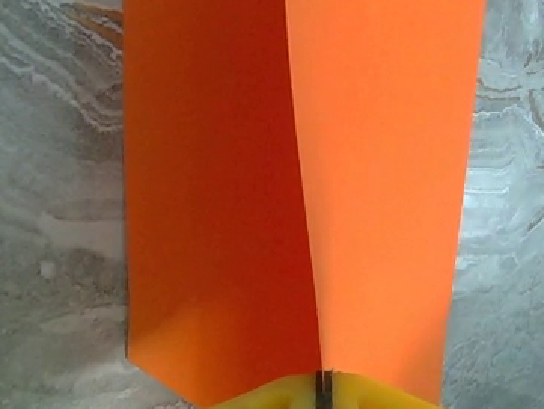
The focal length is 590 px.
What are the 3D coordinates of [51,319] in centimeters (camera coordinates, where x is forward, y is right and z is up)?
(9.6, -3.5, -1.8)

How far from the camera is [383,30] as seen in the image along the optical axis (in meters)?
0.116

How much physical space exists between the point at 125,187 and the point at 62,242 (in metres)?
0.013

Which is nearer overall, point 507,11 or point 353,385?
point 353,385

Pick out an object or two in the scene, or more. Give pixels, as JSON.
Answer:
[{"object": "paper", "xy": [308, 124]}]

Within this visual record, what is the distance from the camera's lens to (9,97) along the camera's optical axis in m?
0.084

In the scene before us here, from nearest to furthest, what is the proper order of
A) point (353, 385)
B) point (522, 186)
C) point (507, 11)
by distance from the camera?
point (353, 385)
point (507, 11)
point (522, 186)

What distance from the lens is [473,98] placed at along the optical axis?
0.162m

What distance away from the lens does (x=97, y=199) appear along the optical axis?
9.6 centimetres

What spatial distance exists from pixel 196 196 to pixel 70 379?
0.037m

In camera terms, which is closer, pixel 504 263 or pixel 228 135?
pixel 228 135

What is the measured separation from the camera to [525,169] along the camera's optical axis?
19.3cm

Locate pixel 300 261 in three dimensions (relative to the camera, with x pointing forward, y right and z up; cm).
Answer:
(10.0, 0.5, -1.0)

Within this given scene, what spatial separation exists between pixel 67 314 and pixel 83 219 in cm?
1.6

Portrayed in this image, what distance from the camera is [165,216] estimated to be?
0.100 metres

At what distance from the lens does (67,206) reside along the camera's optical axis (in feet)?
0.307

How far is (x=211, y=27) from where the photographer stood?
0.092 meters

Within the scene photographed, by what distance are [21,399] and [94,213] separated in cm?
3.1
